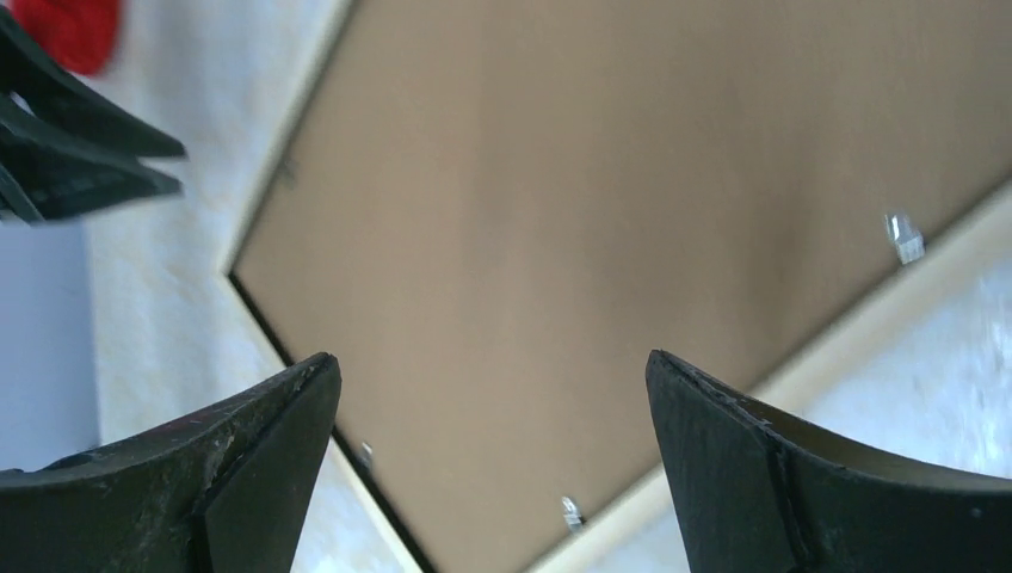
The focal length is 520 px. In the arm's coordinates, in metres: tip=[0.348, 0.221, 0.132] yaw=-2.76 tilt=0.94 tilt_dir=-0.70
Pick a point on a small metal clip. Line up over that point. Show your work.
Small metal clip: pixel (905, 235)
Where the gripper would land: (630, 316)
Error right in the image ≈ 0.106 m
Error up in the image ≈ 0.038 m
Image right, in the arm's axes = (cos(yaw), sin(yaw)) = (cos(-2.76), sin(-2.76)) = (-0.928, -0.372)
Image up, in the arm's axes = (-sin(yaw), cos(yaw)) = (0.372, -0.928)
Move = error right × image right + error up × image up = 0.106 × (-0.928, -0.372) + 0.038 × (0.372, -0.928) = (-0.084, -0.075) m
Goal = tip + move = (0.348, 0.221) + (-0.084, -0.075) = (0.264, 0.146) m
Distance to move = √((-0.084)² + (-0.075)²) = 0.113 m
Lined up before moving (within 0.02 m)? 0.113 ≥ 0.02, so no
